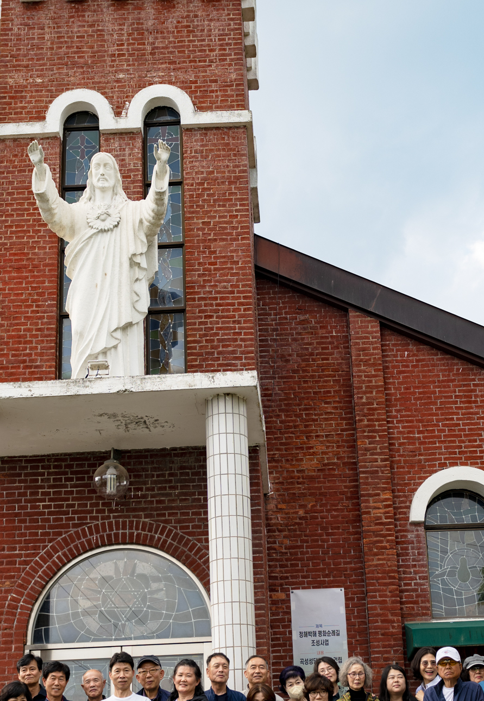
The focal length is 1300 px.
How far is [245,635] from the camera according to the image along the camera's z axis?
12122 mm

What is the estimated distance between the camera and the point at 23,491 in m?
14.1

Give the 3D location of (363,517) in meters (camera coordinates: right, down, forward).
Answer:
(1.36, 1.87, 14.52)

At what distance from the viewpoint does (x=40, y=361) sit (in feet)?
46.0

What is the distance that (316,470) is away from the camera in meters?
14.8

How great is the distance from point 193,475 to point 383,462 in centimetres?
224

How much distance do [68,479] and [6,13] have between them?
5.66 m

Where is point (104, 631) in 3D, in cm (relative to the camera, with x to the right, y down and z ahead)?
(-144, 294, 1373)

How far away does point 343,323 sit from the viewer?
51.2 feet

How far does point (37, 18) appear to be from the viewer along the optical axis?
1552cm

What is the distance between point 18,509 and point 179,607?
6.68 feet

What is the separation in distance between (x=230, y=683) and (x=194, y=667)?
2821 millimetres

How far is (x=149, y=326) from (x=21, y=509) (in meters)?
2.40

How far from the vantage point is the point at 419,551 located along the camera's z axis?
14.6 metres

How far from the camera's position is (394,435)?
15025 mm

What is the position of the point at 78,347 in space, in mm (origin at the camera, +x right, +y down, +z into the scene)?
(-1620, -29, 12969)

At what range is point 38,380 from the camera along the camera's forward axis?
534 inches

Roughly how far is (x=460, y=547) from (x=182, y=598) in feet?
10.8
